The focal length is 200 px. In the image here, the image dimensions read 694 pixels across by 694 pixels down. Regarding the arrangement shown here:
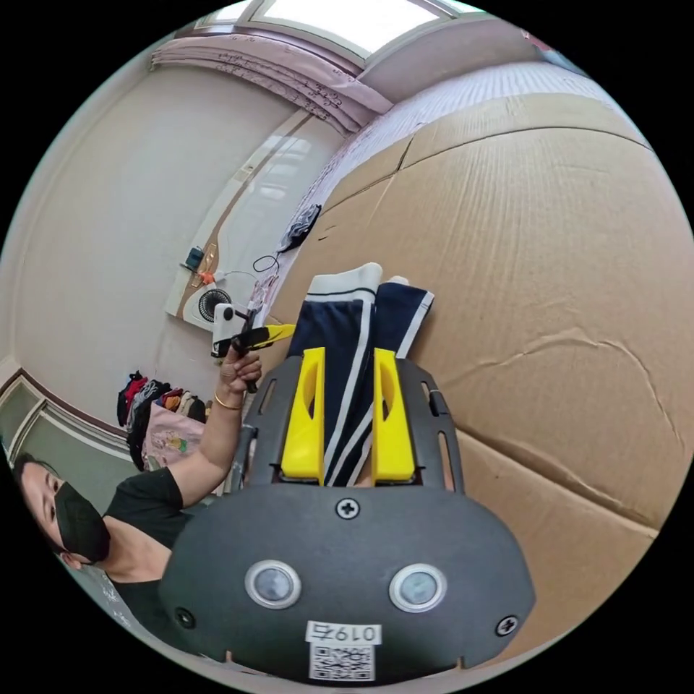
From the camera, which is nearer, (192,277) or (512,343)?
(512,343)

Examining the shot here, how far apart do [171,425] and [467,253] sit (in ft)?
7.803

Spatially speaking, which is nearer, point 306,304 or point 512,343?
point 512,343

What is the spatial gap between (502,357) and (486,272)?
136 millimetres

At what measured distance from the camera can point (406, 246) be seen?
414mm

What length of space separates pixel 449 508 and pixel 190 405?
8.038ft

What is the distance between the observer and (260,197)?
164.3 centimetres

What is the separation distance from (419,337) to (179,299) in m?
2.273

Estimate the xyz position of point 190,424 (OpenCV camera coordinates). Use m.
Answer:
(-1.486, 0.688, 1.514)

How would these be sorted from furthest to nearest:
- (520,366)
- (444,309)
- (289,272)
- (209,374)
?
(209,374) → (289,272) → (444,309) → (520,366)

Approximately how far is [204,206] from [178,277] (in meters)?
0.804

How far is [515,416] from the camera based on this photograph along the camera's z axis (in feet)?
0.570

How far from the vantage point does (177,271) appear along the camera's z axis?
1.558 m

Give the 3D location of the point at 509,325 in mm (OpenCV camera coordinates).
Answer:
(207, -34, 208)

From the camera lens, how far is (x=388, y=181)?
0.605 m

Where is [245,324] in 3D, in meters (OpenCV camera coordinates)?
(-0.868, -0.236, 1.606)

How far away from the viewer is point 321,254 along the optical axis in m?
0.851

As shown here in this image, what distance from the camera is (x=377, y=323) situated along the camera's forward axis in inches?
13.45

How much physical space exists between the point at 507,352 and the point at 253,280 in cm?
207.6

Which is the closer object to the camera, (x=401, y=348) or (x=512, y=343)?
(x=512, y=343)

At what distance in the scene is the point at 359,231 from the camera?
0.630 meters

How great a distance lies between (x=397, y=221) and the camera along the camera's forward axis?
473mm

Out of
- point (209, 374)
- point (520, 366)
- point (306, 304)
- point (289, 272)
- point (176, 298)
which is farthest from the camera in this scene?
point (209, 374)
